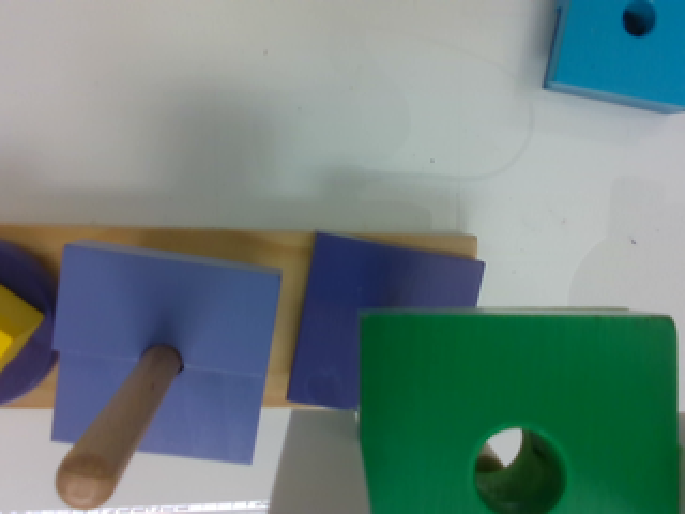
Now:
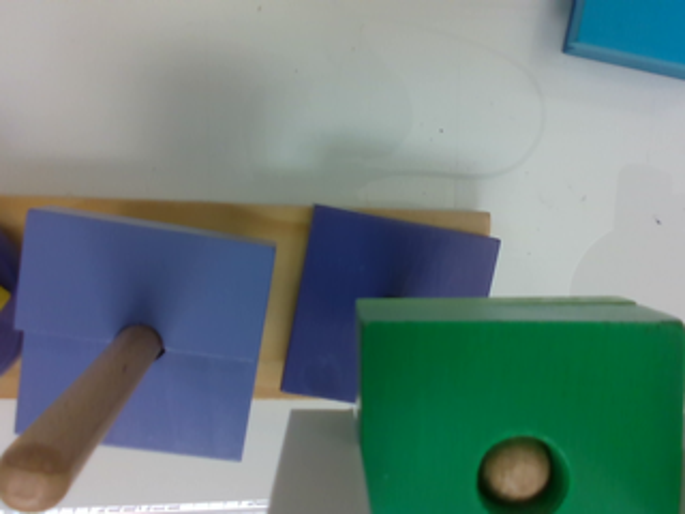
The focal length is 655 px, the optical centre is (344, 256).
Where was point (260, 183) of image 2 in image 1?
[266, 210]
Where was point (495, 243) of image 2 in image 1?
[480, 265]
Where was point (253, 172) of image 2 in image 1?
[260, 200]
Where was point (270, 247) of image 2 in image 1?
[276, 275]
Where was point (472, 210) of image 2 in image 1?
[460, 234]
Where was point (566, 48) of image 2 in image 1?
[545, 85]
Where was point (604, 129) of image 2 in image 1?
[582, 158]
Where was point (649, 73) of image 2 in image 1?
[623, 106]
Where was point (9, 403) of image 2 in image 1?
[45, 412]
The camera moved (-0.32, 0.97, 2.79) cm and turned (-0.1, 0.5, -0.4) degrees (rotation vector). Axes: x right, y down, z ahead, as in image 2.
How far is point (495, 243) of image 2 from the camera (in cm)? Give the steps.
In image 1: (480, 265)
Lens distortion: small
With the camera's turn undone = (480, 265) rotated by (0.1, -0.5, 0.4) degrees = (474, 265)
Shift in y = 265 − 243 = 22 px
Pixels from centre = 265 − 256 = 9 px
Depth = (focal length × move down − pixels from centre × move ahead) ÷ shift = (655 × 0.97 − 9 × 2.79) ÷ 22 = (635.35 − 25.11) ÷ 22 = 610.24 ÷ 22 = 27.7 cm
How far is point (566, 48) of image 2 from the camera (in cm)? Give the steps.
In image 1: (545, 85)
Lens distortion: small
With the camera's turn undone = (545, 85) rotated by (0.1, -0.5, 0.4) degrees = (540, 86)
Shift in y = 86 − 48 = 38 px
Pixels from centre = 86 − 256 = -170 px
Depth = (focal length × move down − pixels from centre × move ahead) ÷ shift = (655 × 0.97 − (-170) × 2.79) ÷ 38 = (635.35 − (-474.3)) ÷ 38 = 1109.65 ÷ 38 = 29.2 cm
